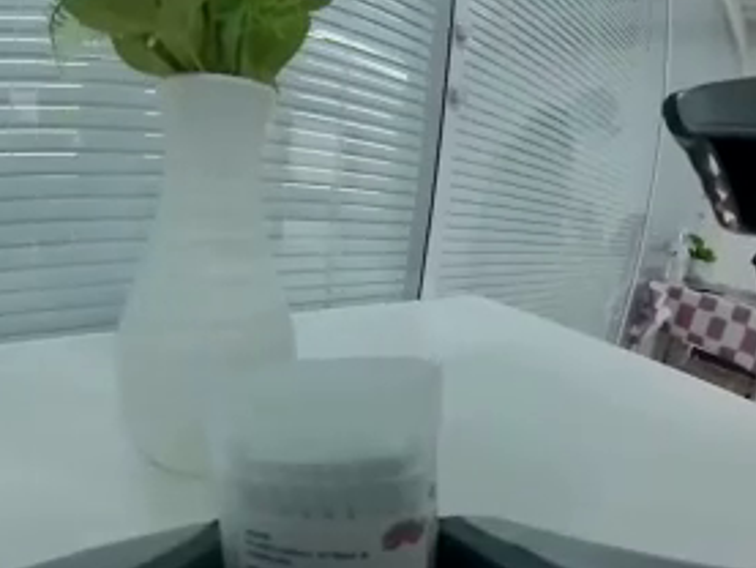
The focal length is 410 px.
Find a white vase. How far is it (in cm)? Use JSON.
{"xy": [206, 315], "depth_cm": 18.0}
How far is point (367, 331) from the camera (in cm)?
48.7
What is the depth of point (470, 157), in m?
0.639
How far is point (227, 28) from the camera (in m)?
0.148
